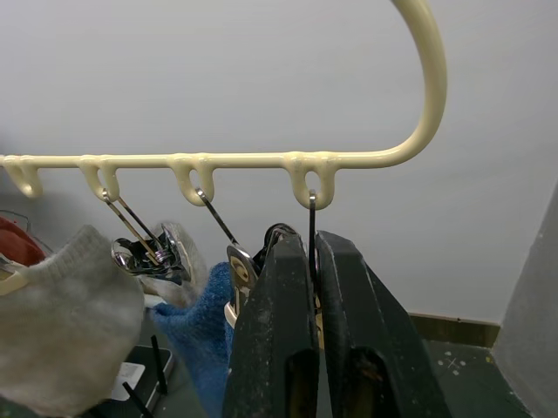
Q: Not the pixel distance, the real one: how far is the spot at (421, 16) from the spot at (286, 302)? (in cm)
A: 8.2 centimeters
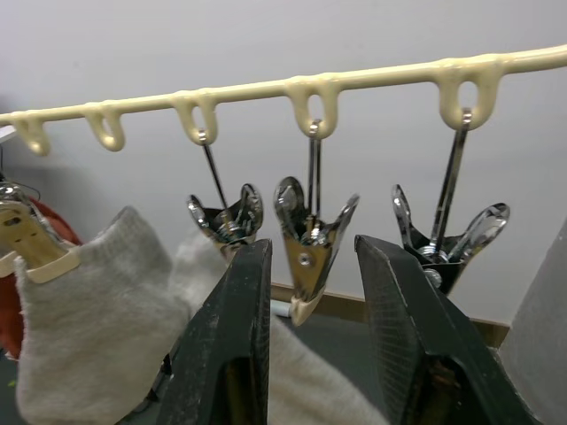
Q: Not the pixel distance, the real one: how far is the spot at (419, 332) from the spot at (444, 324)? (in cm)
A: 0.6 centimeters
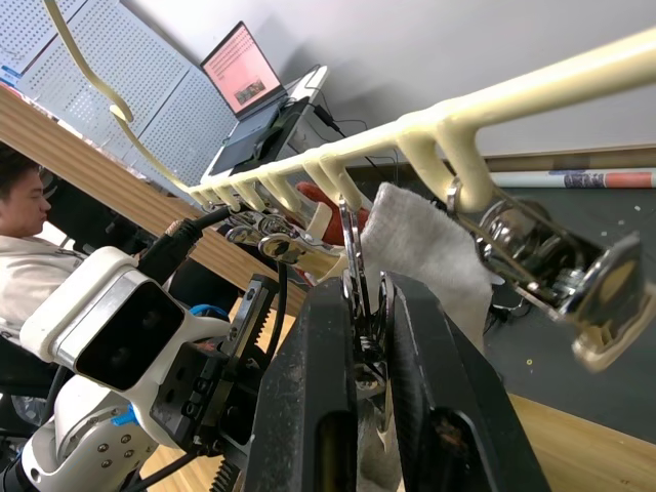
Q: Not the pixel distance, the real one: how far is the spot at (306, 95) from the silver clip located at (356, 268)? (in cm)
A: 109.3 centimeters
